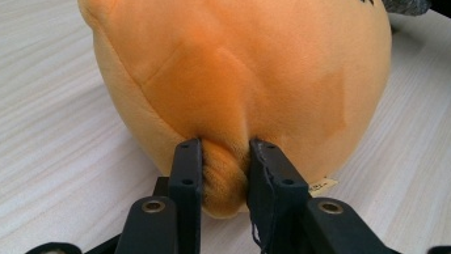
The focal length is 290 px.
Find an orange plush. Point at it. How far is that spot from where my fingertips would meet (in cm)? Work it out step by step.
Where the fingertips would meet: pixel (225, 168), depth ≈ 11.4 cm
Orange plush: pixel (234, 67), depth ≈ 9.0 cm
Forward = object depth - fingertip depth = 9.0 - 11.4 = -2.4 cm
Right of the fingertips ≈ 0.1 cm
Down from the fingertips ≈ -3.3 cm
Straight-line distance = sqrt(forward^2 + right^2 + down^2) = sqrt((-2.4)^2 + 0.1^2 + (-3.3)^2) = 4.1 cm
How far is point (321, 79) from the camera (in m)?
0.114
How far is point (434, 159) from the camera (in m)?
0.209
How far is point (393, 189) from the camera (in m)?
0.188
